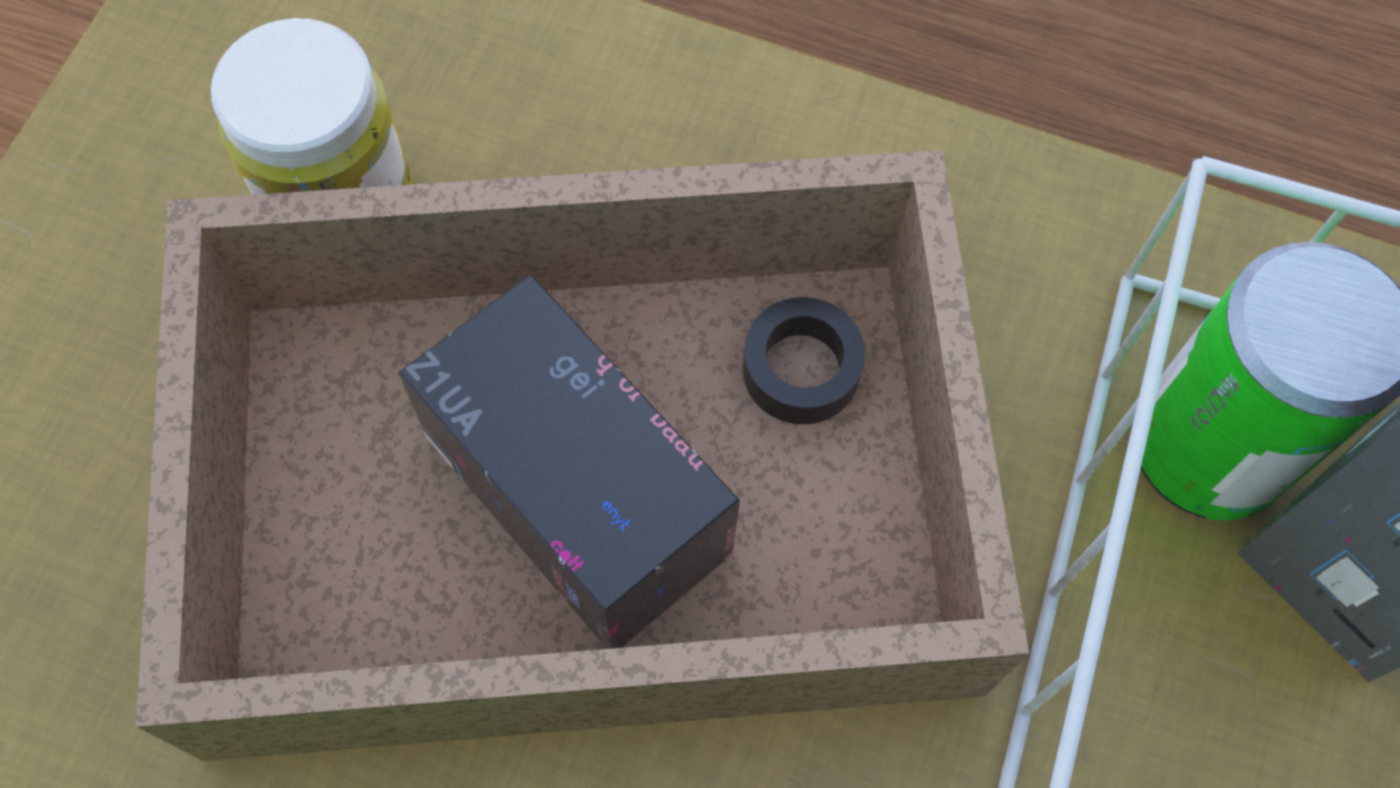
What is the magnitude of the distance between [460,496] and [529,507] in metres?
0.082

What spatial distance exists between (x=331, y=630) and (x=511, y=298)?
0.487ft

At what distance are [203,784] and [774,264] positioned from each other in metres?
0.306

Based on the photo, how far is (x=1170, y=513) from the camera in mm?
601

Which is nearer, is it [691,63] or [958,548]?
[958,548]

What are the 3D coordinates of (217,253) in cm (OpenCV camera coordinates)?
(-18.9, -5.5, 57.8)

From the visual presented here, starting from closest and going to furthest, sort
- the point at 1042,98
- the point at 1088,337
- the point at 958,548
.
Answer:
the point at 958,548
the point at 1088,337
the point at 1042,98

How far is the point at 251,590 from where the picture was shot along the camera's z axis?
1.900 feet

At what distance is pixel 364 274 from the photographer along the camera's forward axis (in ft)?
1.983

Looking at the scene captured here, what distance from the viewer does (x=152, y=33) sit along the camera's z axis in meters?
0.682

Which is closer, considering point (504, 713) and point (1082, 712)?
point (1082, 712)

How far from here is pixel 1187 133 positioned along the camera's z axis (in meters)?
1.453

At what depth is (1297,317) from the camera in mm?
500

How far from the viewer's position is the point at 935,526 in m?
0.579

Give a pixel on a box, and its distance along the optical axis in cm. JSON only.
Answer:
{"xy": [573, 461], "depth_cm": 52.9}

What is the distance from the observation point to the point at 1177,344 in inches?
24.82

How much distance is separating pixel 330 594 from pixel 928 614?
0.772 feet

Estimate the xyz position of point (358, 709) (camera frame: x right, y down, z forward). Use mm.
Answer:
(-114, 106, 493)
